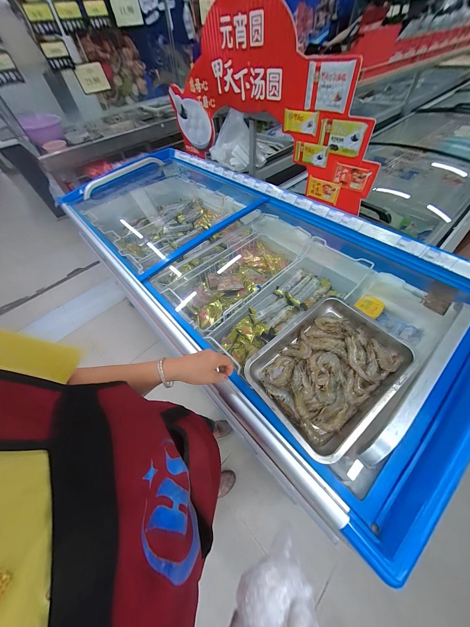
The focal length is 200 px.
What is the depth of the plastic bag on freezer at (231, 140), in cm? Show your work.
Edge pixels: (232, 109), (232, 170)
Actual span ≈ 32.1 cm
Span in pixels = 170 - 109 = 61 px
Distance = focal length * actual span / span in pixels = 200 * 32.1 / 61 = 105.2 cm
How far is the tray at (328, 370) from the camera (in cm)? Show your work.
Edge pixels: (378, 326), (282, 423)
Actual span ≈ 35.3 cm
Span in pixels = sqrt((378 - 282)^2 + (423 - 326)^2) = 136 px
Distance = focal length * actual span / span in pixels = 200 * 35.3 / 136 = 51.9 cm
